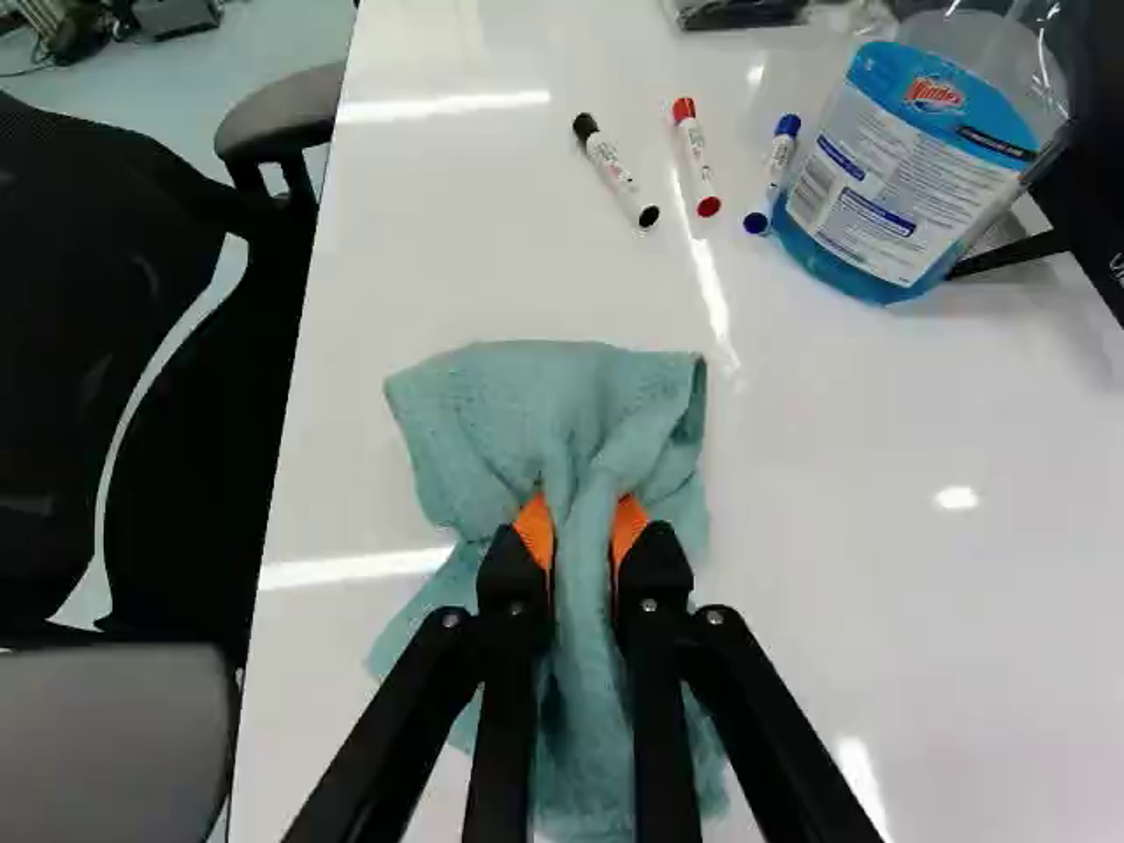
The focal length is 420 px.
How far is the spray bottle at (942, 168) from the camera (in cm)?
21.0
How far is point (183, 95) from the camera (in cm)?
171.9
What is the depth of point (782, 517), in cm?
21.5
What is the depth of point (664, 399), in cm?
17.6
